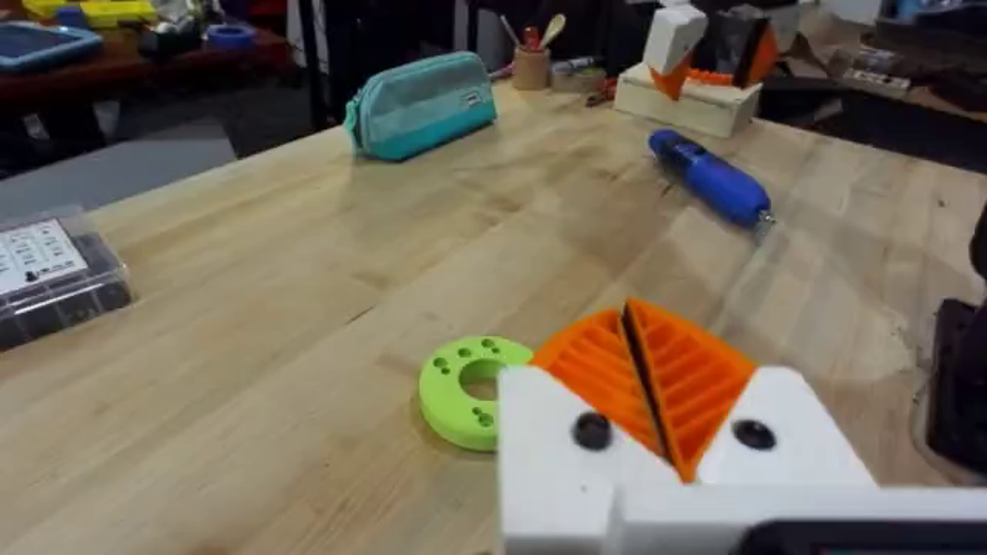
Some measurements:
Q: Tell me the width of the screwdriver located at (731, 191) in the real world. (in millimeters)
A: Approximately 44 mm.
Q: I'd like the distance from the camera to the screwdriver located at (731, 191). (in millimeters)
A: Roughly 559 mm from the viewpoint.
